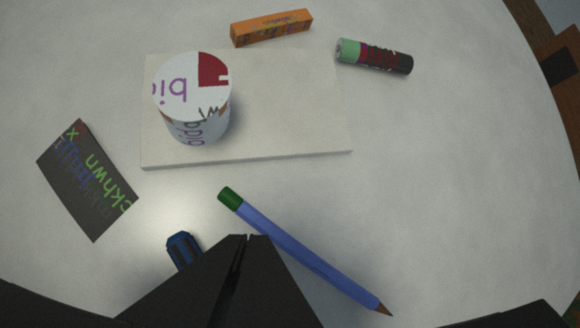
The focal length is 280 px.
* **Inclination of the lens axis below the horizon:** 71 degrees
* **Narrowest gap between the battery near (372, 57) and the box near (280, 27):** 0.025m
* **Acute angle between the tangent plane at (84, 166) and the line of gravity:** 81 degrees
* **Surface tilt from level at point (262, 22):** 0 degrees
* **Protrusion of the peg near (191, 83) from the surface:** 0.039m
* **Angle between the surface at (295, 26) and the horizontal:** 90 degrees
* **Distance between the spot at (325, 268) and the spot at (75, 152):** 0.174m
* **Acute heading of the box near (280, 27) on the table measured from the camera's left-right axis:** 26 degrees
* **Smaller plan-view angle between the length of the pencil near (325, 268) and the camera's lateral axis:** 37 degrees
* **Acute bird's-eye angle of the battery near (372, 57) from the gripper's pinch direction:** 1 degree
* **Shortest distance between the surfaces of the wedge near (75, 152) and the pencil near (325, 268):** 0.050m
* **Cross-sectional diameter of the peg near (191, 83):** 0.040m
